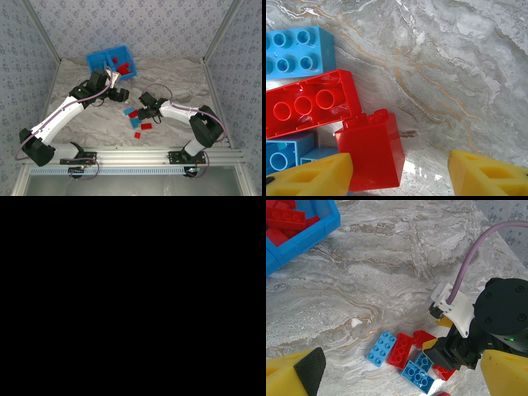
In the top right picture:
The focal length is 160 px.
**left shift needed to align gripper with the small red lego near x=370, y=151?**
yep

